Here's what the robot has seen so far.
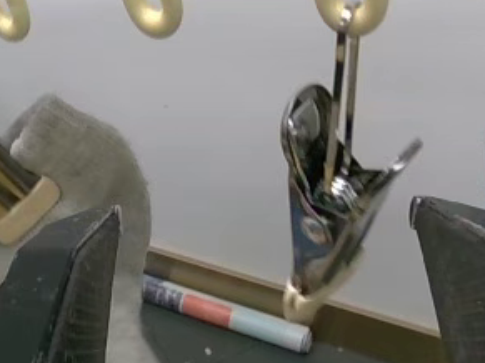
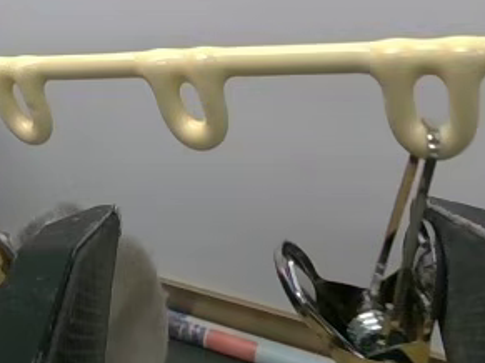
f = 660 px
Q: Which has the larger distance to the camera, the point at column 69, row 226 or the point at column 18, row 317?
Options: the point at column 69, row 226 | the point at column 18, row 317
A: the point at column 69, row 226
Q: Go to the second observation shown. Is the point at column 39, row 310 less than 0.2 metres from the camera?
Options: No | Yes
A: Yes
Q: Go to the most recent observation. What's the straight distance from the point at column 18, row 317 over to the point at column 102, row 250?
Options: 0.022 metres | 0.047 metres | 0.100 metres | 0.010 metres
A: 0.022 metres
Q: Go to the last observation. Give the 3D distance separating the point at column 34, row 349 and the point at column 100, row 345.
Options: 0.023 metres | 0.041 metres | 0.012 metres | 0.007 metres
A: 0.023 metres
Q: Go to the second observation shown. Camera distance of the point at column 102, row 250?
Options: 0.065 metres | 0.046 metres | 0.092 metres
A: 0.092 metres
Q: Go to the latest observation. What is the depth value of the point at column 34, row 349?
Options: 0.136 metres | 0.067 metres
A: 0.067 metres
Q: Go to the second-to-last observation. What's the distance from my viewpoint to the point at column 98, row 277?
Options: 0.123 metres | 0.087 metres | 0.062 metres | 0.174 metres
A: 0.087 metres
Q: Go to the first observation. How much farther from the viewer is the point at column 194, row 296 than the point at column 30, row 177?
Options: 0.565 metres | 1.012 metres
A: 1.012 metres
